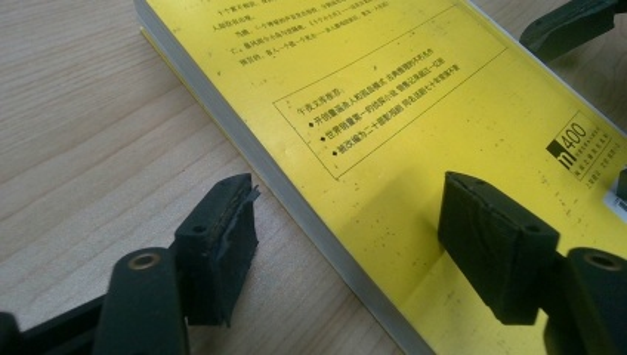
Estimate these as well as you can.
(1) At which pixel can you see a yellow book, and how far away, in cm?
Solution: <385, 124>, 10.3 centimeters
